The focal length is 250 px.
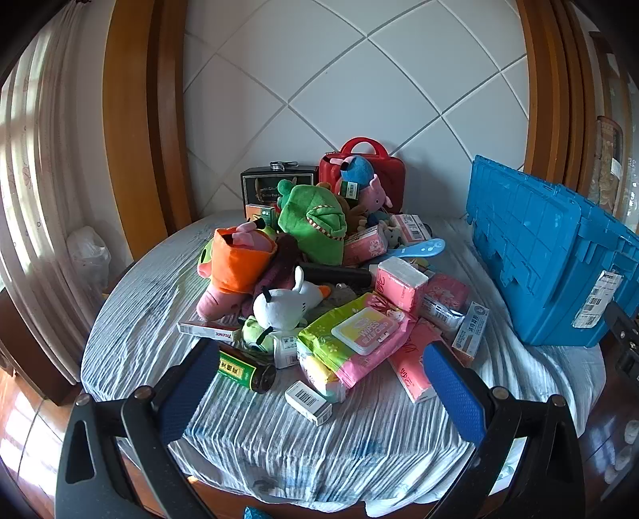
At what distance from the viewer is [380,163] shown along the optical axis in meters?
0.719

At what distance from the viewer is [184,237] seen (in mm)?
771

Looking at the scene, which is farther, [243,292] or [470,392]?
[243,292]

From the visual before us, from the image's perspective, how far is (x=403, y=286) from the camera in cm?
36.6

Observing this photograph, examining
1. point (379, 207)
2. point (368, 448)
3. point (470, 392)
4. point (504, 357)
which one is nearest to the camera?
point (470, 392)

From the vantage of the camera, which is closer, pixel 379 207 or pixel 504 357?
pixel 504 357

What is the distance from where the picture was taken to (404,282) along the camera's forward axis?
367 mm

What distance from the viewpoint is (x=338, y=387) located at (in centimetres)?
29.4

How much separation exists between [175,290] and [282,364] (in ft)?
1.136

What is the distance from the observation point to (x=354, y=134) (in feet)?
2.643

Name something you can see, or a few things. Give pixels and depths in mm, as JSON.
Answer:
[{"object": "round table", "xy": [168, 331], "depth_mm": 410}, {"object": "green label", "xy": [250, 371], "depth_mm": 306}, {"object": "wipes pack", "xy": [355, 335], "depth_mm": 315}, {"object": "orange-and-pink plush", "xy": [240, 264], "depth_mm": 372}, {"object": "black box", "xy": [271, 185], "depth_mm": 814}, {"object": "white plush", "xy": [286, 306], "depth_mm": 340}]

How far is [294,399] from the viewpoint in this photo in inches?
11.64

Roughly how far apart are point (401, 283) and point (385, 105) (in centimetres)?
73.3

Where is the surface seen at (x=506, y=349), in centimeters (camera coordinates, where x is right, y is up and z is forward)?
(36.3, -15.3, 35.4)

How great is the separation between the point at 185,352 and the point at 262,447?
222 millimetres

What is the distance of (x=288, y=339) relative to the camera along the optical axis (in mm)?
342

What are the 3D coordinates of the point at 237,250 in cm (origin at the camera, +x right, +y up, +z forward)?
(-12.3, 3.0, 36.1)

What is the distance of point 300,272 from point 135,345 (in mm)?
364
